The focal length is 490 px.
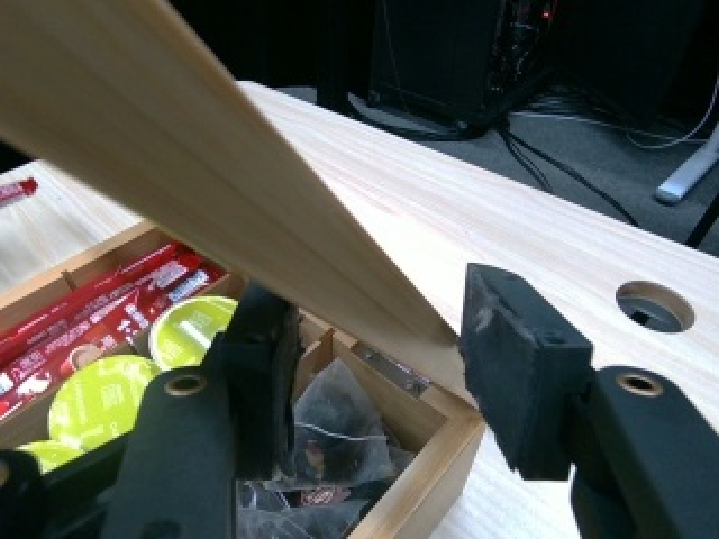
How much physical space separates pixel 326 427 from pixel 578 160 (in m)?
1.749

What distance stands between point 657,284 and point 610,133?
1726mm

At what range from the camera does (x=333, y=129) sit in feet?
1.788

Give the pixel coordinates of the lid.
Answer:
[142,144]

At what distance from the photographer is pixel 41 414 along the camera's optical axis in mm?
210

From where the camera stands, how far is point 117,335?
232mm

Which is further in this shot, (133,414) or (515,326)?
(133,414)

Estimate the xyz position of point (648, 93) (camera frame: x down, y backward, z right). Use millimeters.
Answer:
(-545, -1537, 890)

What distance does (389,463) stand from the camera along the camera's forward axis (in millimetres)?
204

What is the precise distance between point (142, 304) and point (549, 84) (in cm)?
222.9

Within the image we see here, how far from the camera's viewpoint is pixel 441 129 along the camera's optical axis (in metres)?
1.845

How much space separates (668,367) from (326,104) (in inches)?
62.27

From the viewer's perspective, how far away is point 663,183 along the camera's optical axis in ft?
5.110

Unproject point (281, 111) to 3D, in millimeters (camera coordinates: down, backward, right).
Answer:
(-189, -579, -93)

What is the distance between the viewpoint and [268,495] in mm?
195

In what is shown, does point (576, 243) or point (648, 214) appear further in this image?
point (648, 214)

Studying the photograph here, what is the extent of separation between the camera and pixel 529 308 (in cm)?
8.2

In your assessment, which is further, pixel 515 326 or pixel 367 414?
pixel 367 414
